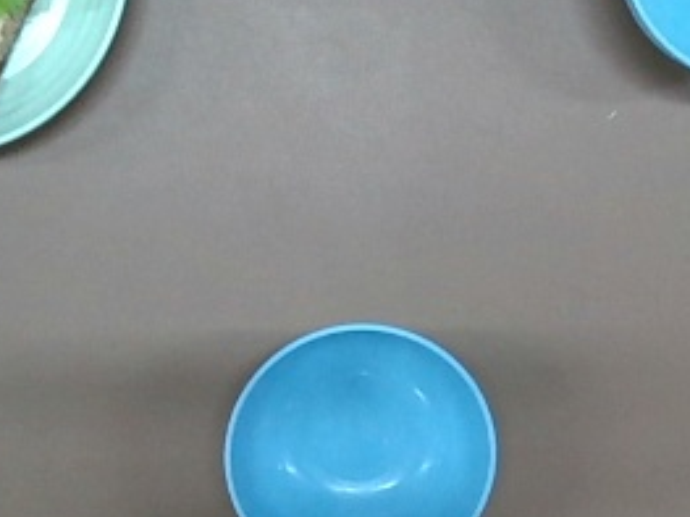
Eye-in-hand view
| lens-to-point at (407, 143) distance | 54 cm |
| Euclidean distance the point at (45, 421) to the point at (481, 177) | 26 cm |
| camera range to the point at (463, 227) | 54 cm |
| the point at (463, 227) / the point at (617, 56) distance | 12 cm |
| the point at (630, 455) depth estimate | 55 cm |
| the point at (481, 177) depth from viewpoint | 54 cm |
